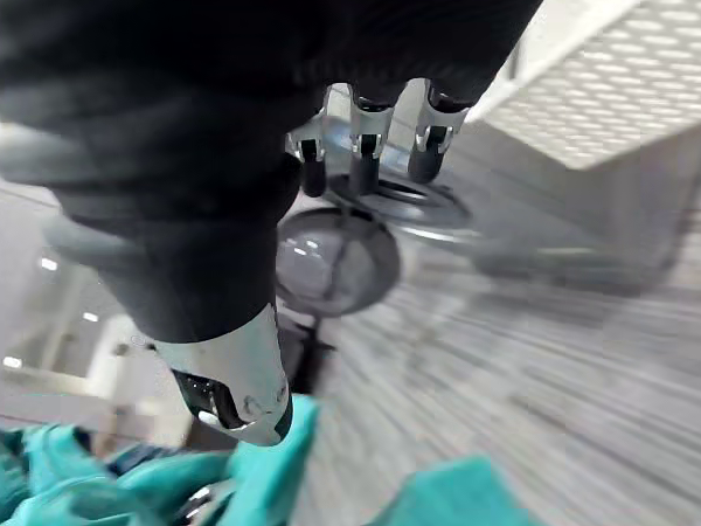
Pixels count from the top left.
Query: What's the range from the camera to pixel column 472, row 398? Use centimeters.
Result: 100.4 centimeters
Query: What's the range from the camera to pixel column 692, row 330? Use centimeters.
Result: 60.0 centimeters
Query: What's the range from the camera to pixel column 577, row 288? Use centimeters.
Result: 82.4 centimeters
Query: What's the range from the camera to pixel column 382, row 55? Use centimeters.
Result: 5.4 centimeters
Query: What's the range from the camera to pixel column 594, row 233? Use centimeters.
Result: 56.0 centimeters
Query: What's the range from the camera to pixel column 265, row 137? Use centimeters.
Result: 5.5 centimeters
